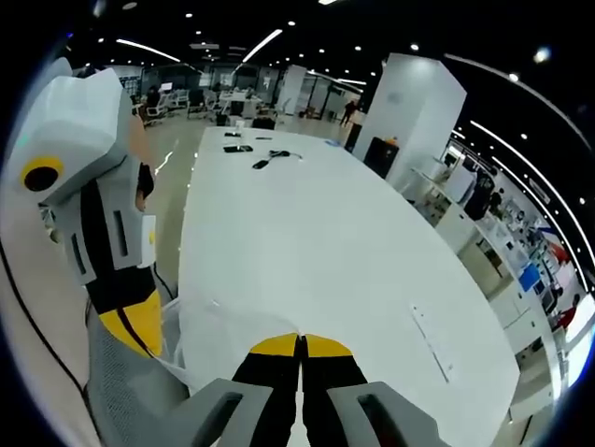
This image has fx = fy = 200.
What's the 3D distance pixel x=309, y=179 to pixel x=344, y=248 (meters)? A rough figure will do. 0.45 m
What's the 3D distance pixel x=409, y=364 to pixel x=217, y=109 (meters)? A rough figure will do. 5.79 m
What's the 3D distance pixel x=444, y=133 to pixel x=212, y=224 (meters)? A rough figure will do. 3.59 m
